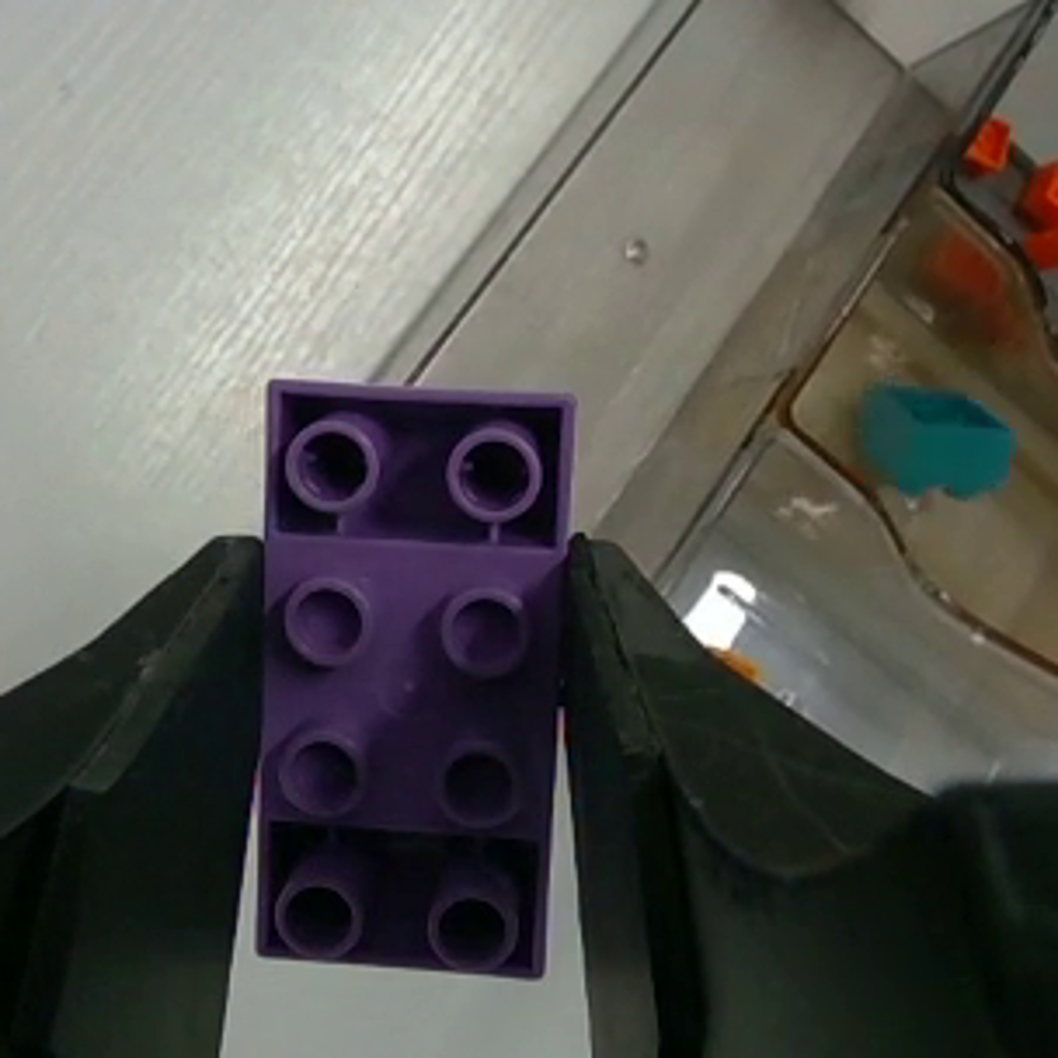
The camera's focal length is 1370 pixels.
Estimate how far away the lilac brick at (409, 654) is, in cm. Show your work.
True span ~ 5.8 cm
Edge pixels: (393, 960), (423, 390)
Apparent span = sqrt((423 - 393)**2 + (960 - 390)**2) = 571 px
Distance from the camera = focal length * true span / apparent span = 1370 * 5.8 / 571 = 13.9 cm
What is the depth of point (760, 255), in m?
0.407
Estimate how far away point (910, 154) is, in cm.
37.3
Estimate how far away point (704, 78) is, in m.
0.406
